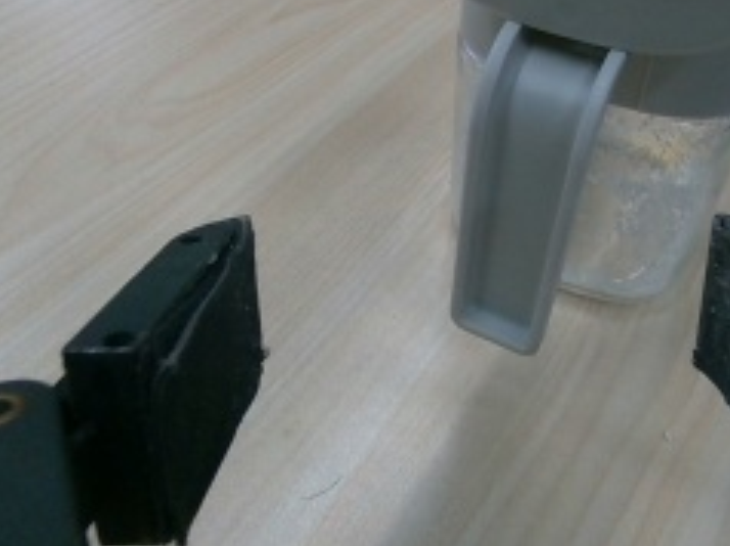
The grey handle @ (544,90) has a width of 2 centimeters.
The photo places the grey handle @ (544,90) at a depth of 12 centimeters.
